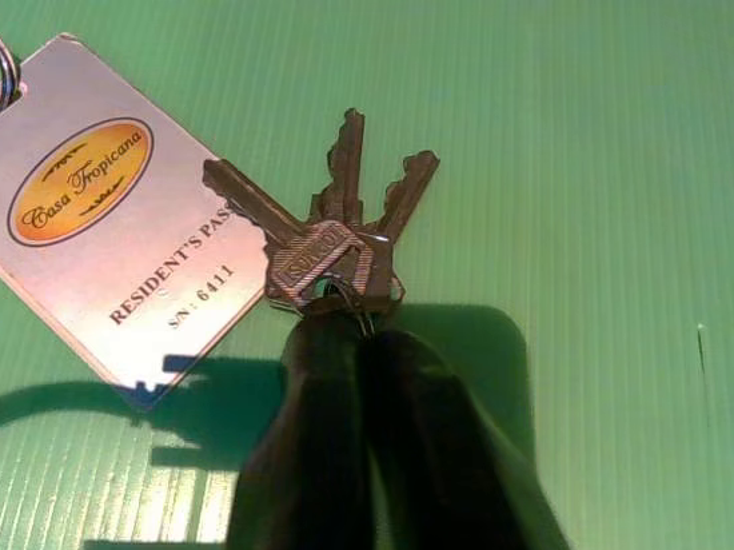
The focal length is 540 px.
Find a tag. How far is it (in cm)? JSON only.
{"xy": [95, 214], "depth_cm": 11.6}
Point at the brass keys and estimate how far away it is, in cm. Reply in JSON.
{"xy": [323, 219], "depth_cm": 11.5}
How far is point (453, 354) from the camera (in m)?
0.11
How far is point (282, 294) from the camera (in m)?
0.11
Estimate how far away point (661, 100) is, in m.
0.13
